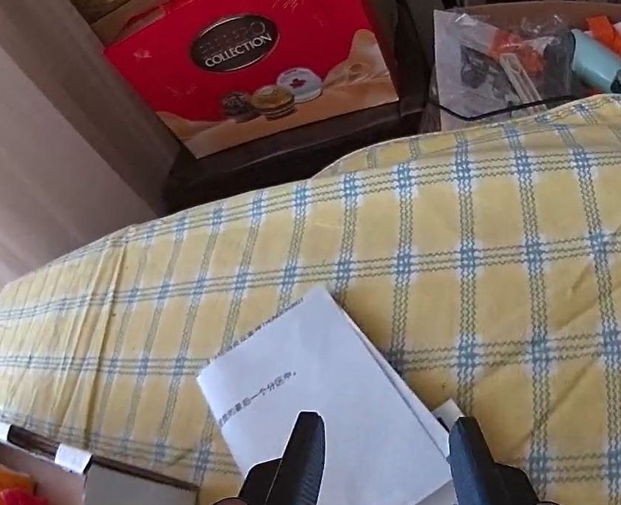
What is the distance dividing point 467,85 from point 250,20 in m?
0.263

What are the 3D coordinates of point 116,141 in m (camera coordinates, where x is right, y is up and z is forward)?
(-0.313, 0.181, 0.663)

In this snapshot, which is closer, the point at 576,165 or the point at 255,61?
the point at 576,165

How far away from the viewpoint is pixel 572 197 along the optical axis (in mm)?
182

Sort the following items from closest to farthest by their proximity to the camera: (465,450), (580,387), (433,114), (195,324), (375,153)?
(465,450), (580,387), (195,324), (375,153), (433,114)

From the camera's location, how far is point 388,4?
2.127 ft

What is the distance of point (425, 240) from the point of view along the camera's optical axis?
206mm

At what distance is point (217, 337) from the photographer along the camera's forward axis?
0.751 feet

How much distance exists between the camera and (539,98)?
44.0 centimetres

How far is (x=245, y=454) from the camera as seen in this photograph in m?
0.176

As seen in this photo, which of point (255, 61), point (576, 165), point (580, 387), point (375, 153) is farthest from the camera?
point (255, 61)

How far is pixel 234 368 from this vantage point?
0.202 metres

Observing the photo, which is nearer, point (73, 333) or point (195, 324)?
point (195, 324)

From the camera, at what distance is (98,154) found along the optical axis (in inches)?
22.28

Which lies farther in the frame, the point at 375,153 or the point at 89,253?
the point at 89,253

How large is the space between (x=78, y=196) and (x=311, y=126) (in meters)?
0.331

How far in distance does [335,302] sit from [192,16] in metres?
0.443

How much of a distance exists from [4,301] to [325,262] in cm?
37.4

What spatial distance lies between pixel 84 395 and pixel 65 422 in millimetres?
25

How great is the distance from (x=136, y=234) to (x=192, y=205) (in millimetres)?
387

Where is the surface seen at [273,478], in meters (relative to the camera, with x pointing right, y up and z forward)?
(-0.009, -0.048, 0.089)

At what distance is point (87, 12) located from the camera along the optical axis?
0.583 metres

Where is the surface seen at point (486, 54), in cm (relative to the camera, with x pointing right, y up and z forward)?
(20.6, 25.2, 49.3)
